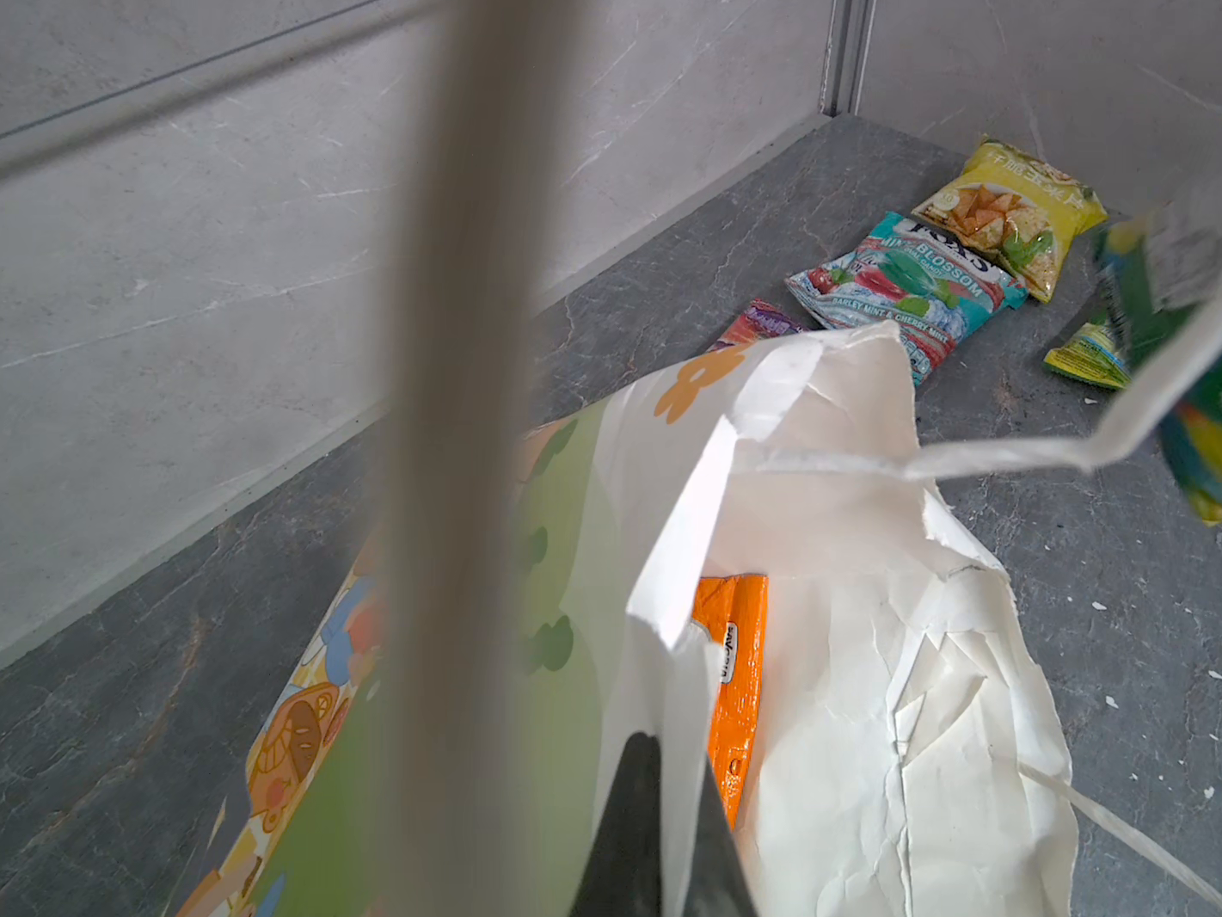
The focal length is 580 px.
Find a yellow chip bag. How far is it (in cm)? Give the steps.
Position in the image: (1018, 208)
Endpoints: (961, 174), (1069, 247)
Size in the image = √((1069 - 961)² + (247 - 174)²) = 130 px
True size ≈ 10.3 cm
Depth = focal length × true size / size in the image = 580 × 10.3 / 130 = 46.0 cm
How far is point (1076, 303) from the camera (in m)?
0.474
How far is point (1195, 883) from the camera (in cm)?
25.7
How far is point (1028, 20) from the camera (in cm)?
55.7
